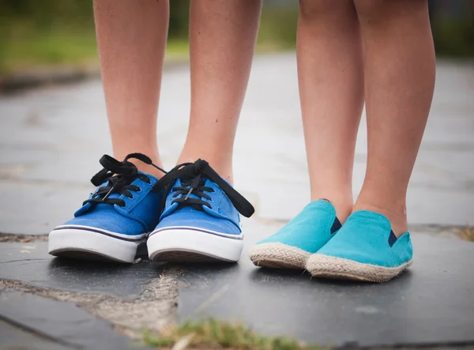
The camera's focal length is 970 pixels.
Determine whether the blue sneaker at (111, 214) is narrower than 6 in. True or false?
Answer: true
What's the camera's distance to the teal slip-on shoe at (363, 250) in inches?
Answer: Roughly 39.4 in.
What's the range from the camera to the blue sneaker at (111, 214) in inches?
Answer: Roughly 42.3 in.
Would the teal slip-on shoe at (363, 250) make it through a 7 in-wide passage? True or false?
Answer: true
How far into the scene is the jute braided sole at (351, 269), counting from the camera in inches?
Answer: Somewhere near 38.6 in.
